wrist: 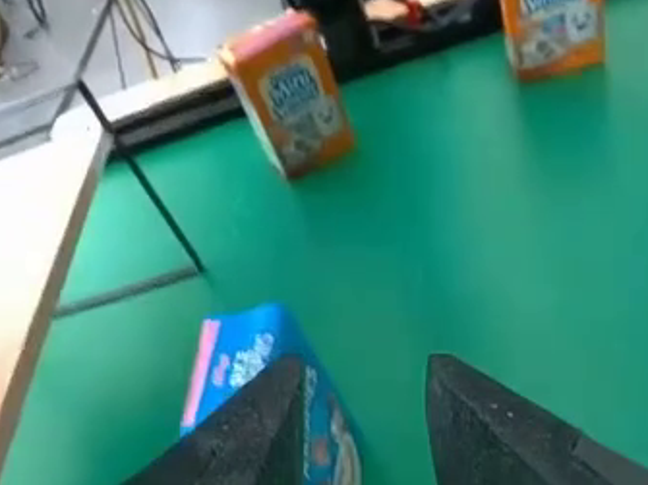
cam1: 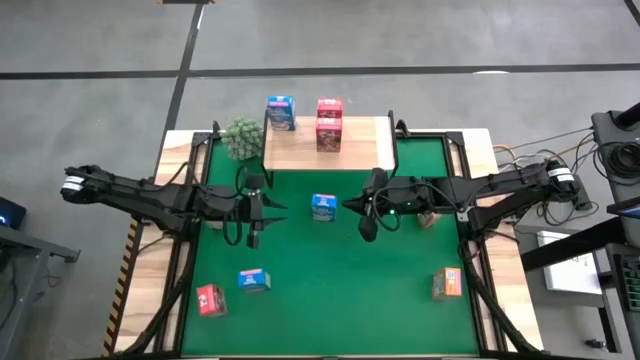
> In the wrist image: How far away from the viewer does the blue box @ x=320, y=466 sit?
roughly 10.8 inches
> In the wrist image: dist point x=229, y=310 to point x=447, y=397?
roughly 15.2 inches
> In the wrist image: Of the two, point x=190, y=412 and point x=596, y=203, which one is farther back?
point x=596, y=203
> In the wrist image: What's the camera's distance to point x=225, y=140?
roughly 25.6 inches
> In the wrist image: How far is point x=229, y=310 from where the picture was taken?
roughly 18.4 inches
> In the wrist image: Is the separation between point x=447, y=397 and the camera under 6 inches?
yes
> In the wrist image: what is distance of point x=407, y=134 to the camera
roughly 21.7 inches
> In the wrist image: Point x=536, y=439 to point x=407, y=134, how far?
roughly 19.5 inches
